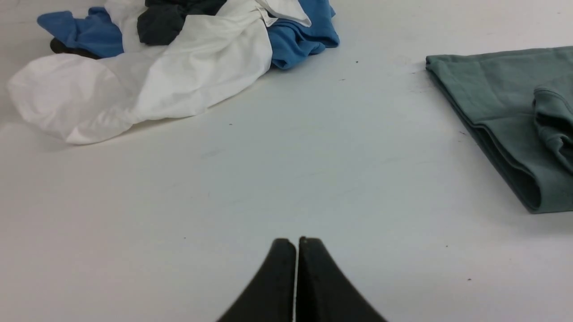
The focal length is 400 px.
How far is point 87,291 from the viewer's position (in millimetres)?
272

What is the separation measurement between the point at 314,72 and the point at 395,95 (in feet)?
0.353

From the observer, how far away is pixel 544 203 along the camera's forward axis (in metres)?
0.275

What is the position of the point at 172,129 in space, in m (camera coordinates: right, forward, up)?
(-0.120, 0.419, 0.038)

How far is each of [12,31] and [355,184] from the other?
2.194 ft

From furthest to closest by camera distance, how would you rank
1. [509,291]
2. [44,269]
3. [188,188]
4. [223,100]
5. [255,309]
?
[223,100]
[188,188]
[44,269]
[509,291]
[255,309]

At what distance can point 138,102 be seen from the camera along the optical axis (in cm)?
40.4

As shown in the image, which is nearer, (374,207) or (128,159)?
(374,207)

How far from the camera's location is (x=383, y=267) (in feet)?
0.869

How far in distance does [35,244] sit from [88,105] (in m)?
0.182

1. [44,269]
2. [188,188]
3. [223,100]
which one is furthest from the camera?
[223,100]

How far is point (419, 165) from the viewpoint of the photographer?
0.339 meters

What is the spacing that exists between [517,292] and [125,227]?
0.275 meters

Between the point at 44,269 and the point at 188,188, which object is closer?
the point at 44,269

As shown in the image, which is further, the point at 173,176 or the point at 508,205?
the point at 173,176

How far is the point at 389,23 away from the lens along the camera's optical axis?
58.1 cm

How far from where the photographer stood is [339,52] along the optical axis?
0.526m

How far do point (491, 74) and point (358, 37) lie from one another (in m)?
0.189

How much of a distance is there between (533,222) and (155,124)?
35.3 cm

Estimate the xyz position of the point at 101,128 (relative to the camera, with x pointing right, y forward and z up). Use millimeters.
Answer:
(-185, 404, 37)

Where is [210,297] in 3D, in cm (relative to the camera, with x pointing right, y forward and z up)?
(-5.0, 26.0, -8.4)

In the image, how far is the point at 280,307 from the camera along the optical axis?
7.8 centimetres

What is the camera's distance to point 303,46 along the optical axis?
1.669ft
